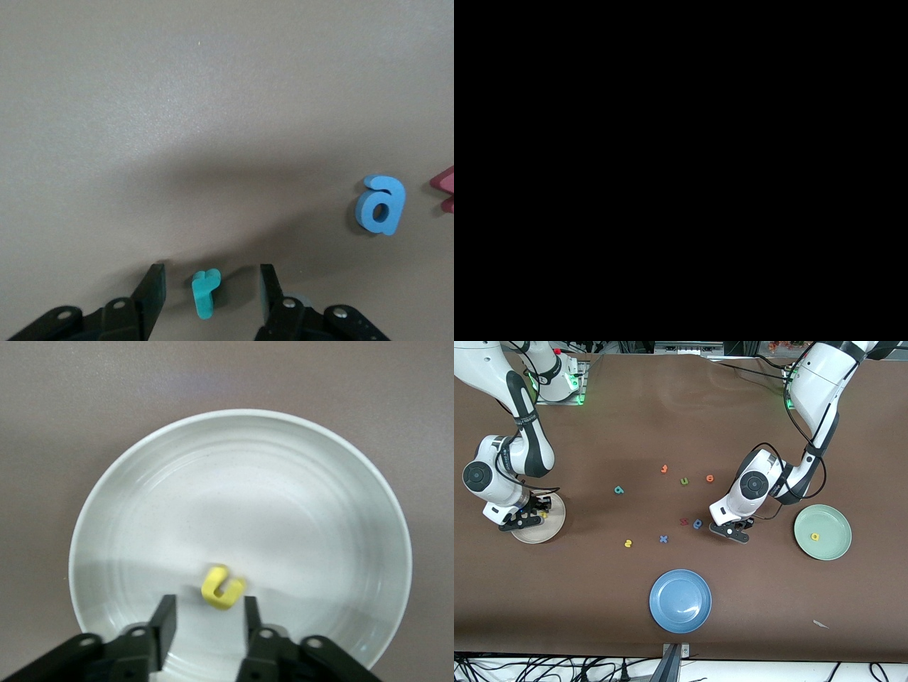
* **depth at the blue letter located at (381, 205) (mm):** 167
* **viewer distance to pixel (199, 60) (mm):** 151
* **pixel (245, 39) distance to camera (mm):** 152
